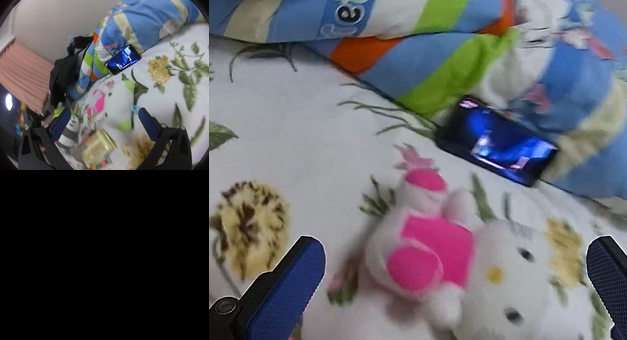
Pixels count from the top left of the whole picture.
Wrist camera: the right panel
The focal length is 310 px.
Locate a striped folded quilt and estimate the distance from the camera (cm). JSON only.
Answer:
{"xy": [459, 13], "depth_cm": 33.4}

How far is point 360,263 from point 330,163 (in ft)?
0.338

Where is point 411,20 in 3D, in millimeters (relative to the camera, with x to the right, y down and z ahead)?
(-10, -164, 319)

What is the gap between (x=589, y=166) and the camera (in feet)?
1.297

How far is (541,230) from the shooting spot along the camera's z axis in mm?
384

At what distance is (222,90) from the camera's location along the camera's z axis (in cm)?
28.4

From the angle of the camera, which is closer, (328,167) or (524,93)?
(328,167)

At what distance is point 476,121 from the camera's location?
37.0 centimetres

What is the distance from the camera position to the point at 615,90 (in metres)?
0.359

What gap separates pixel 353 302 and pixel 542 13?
45.6cm

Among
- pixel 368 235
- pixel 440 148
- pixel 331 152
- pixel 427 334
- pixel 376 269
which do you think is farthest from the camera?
pixel 440 148

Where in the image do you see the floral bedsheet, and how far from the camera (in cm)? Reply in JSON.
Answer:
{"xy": [281, 115], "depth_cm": 30.8}

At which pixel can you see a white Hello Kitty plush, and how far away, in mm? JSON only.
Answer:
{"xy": [459, 273], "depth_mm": 236}

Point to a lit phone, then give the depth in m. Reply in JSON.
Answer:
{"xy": [495, 143], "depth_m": 0.384}

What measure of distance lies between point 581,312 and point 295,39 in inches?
18.72

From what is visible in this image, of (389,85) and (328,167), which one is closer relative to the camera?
(328,167)

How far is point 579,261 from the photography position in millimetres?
382

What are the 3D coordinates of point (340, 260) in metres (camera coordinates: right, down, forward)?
(-0.068, 0.078, 0.257)

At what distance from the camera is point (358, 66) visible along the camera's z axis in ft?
1.181

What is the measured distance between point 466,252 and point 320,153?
17.0cm

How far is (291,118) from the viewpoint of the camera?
312 millimetres
